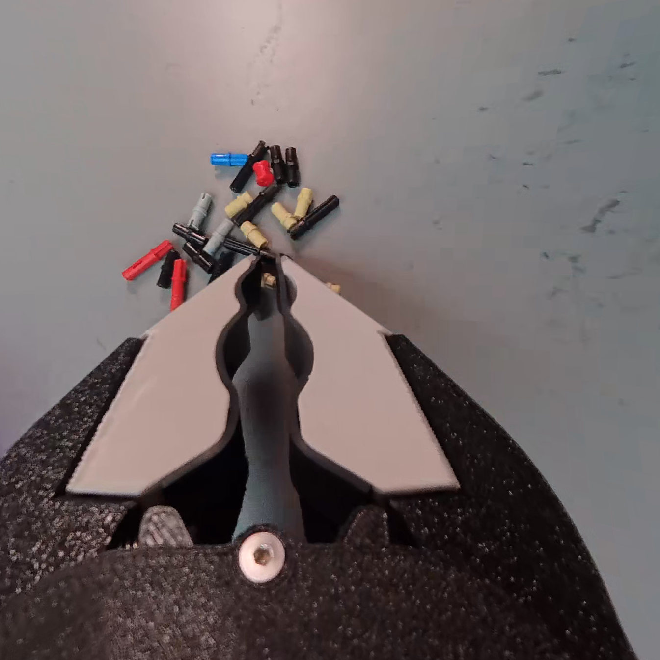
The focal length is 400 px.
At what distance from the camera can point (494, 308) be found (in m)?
0.149

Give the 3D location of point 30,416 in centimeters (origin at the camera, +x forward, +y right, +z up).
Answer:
(14.9, -12.2, -3.5)

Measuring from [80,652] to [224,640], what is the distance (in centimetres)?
1.6

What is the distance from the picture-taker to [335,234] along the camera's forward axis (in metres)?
0.156

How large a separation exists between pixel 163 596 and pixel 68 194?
0.179 meters

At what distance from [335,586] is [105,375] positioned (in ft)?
0.197

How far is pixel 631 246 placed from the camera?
5.93 inches

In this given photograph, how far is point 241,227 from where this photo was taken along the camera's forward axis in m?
0.153

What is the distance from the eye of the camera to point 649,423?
14.2 centimetres

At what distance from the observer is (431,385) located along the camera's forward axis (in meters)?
0.088

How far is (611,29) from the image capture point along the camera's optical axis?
0.163 metres

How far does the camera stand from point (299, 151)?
0.162 m

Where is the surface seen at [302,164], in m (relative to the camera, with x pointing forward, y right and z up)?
(0.161, -0.012, 0.070)

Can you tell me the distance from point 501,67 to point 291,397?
0.156 m
